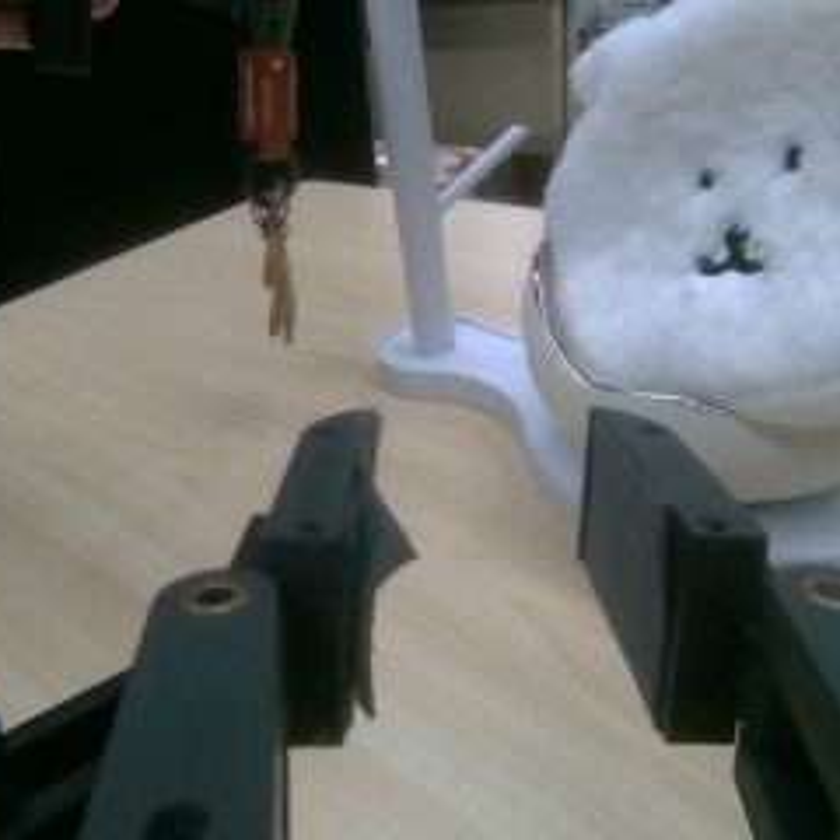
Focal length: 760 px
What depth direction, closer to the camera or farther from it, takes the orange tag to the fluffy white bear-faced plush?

closer

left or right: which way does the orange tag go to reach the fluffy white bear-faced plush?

right

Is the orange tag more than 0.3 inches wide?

Yes

